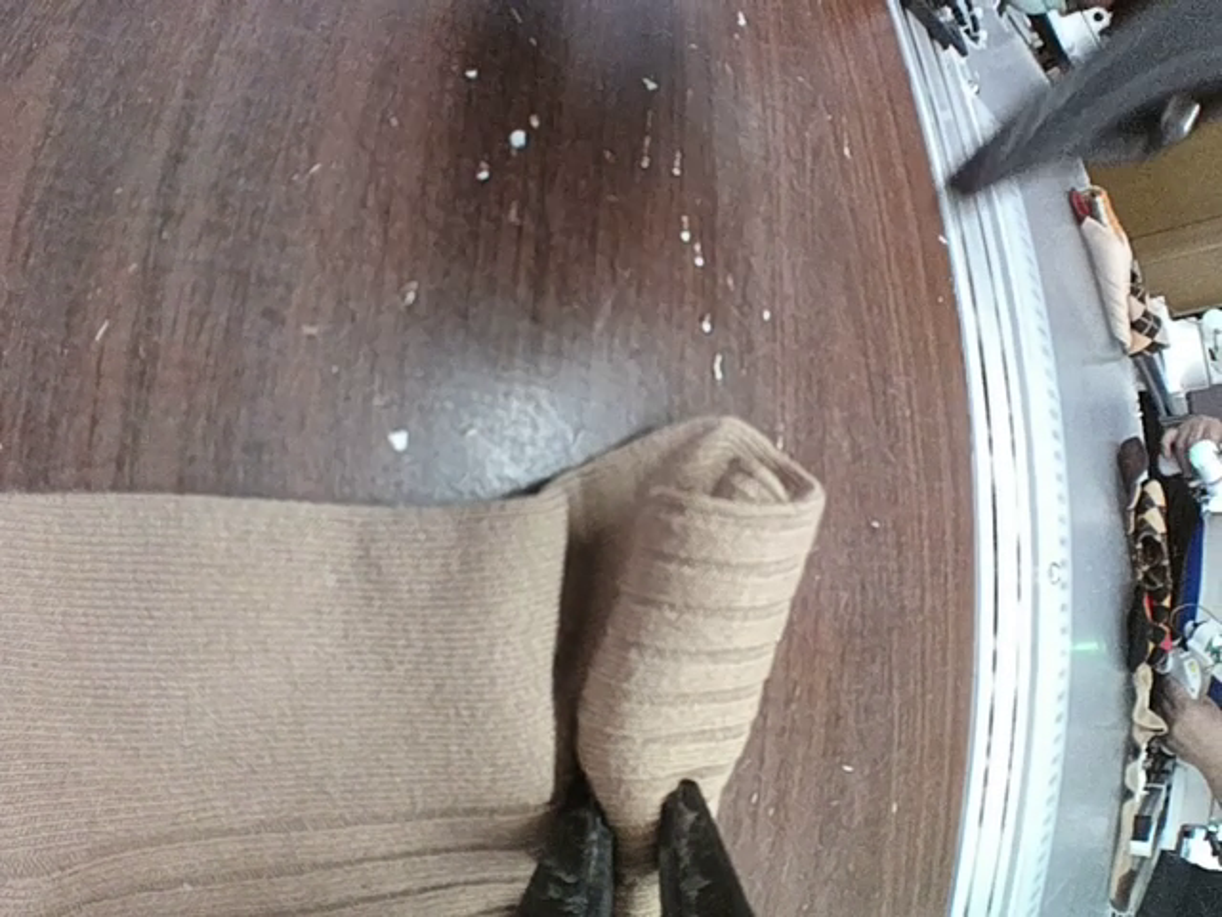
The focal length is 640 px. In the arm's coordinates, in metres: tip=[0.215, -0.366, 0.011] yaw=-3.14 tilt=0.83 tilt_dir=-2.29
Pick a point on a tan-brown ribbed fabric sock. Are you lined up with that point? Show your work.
Tan-brown ribbed fabric sock: pixel (277, 707)
Where the gripper would land, going straight down: (634, 811)
Offset right in the image: about -0.053 m
Offset up in the image: about 0.019 m
Image right, in the arm's axes = (cos(yaw), sin(yaw)) = (cos(-3.14), sin(-3.14)) = (-1.000, -0.002)
Image up, in the arm's axes = (-sin(yaw), cos(yaw)) = (0.002, -1.000)
Move = offset right * image right + offset up * image up = -0.053 * (-1.000, -0.002) + 0.019 * (0.002, -1.000) = (0.053, -0.019) m
Target = tip + move = (0.215, -0.366) + (0.053, -0.019) = (0.268, -0.385) m
Distance to move = sqrt(0.053^2 + (-0.019)^2) = 0.056 m
Lined up (within 0.02 m)? 0.056 >= 0.02, so no
